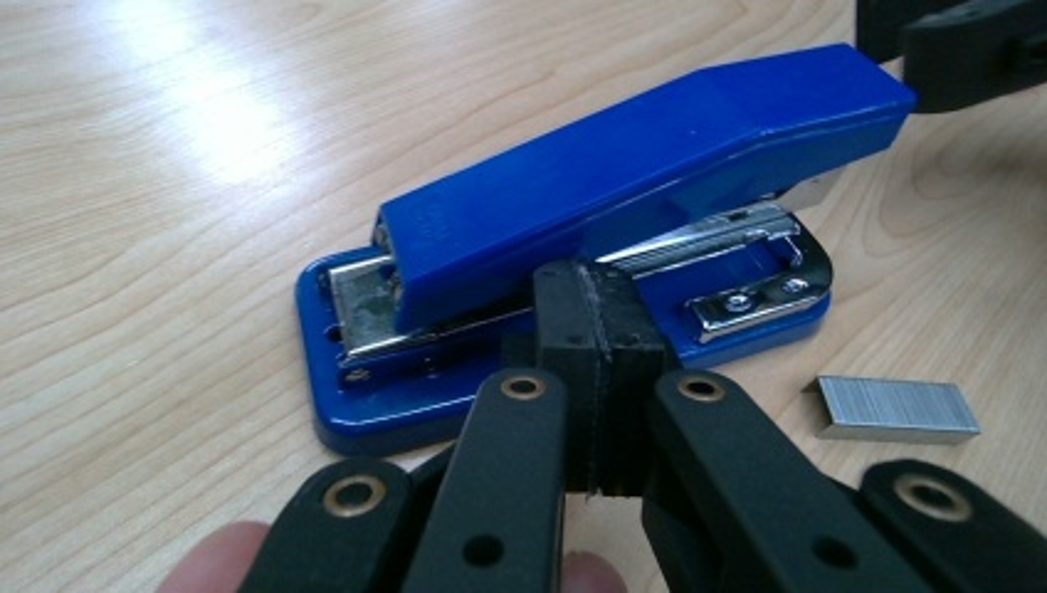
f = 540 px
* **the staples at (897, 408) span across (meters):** 0.014
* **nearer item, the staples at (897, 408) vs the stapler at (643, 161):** stapler
